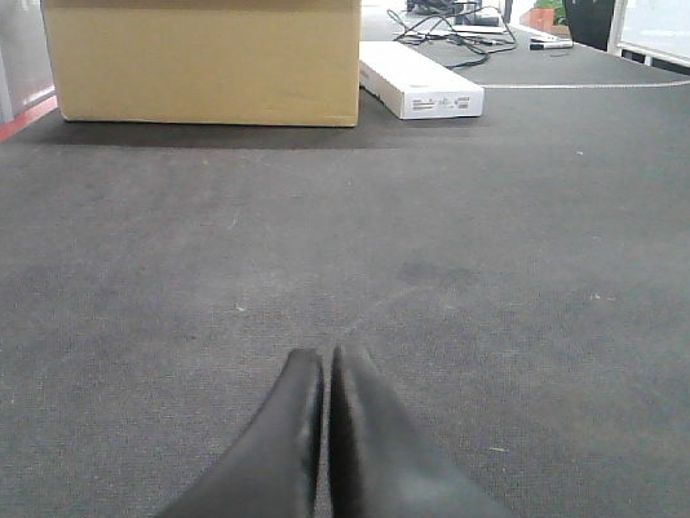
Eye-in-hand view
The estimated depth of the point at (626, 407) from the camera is thirty-nine centimetres.
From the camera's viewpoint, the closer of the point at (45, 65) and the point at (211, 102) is the point at (211, 102).
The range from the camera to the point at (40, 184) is seventy-two centimetres.
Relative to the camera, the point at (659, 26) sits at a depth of one hundred fifty-six centimetres.
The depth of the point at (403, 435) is nine centimetres.
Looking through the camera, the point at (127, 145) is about eighty-six centimetres away.
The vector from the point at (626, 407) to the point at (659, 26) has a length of one hundred forty-six centimetres.
